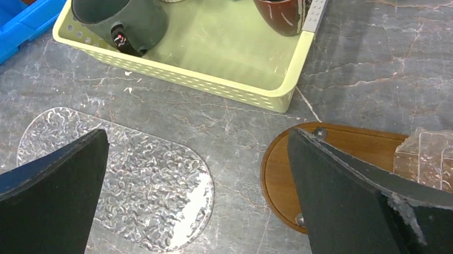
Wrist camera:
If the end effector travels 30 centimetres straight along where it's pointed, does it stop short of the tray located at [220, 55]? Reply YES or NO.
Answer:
NO
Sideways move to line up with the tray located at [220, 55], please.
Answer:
2.6 centimetres right
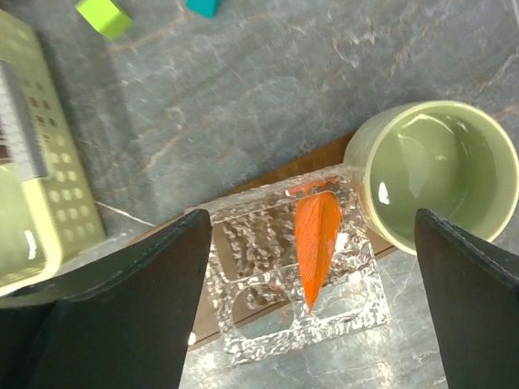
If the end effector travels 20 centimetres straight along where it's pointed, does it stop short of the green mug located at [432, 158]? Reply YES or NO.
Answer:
NO
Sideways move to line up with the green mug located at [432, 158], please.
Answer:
9.4 centimetres right
